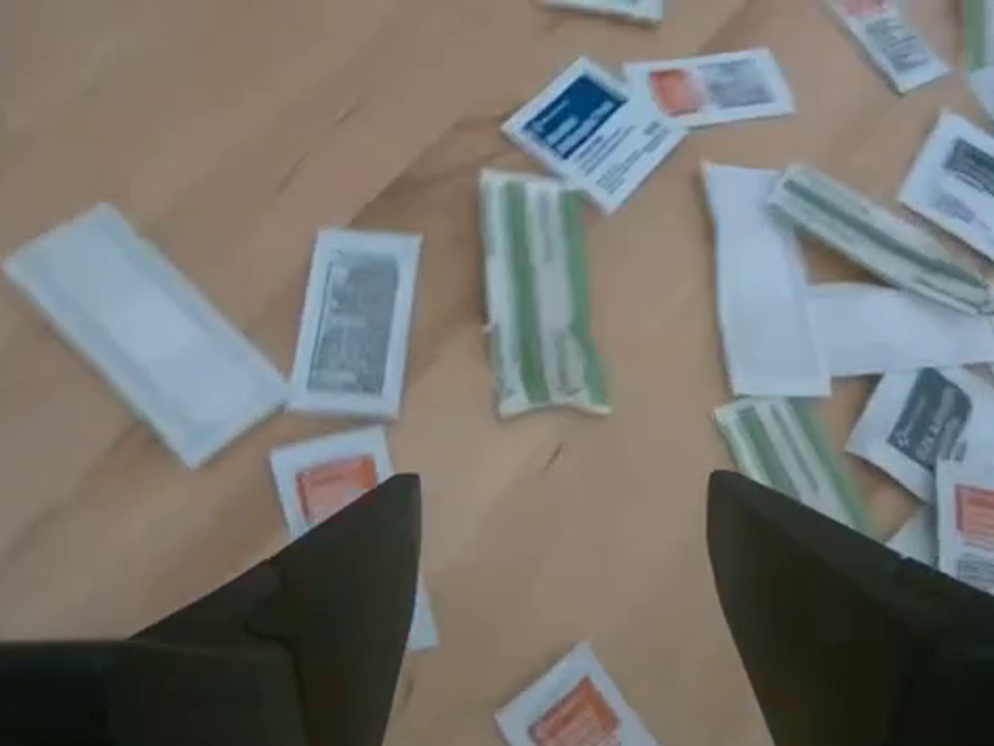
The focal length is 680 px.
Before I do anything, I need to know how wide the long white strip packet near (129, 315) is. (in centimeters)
3.5 centimeters
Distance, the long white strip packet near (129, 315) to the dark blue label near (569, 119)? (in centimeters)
15.9 centimeters
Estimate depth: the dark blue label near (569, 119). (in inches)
9.6 inches
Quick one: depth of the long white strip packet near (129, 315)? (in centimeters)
19.6 centimeters
